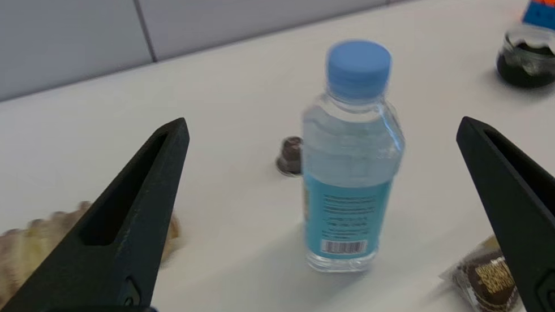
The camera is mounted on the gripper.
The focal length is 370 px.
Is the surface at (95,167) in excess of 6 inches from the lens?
yes
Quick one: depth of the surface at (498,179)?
3.8 inches
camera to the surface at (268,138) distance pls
15.7 inches
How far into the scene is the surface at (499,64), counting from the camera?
17.3 inches
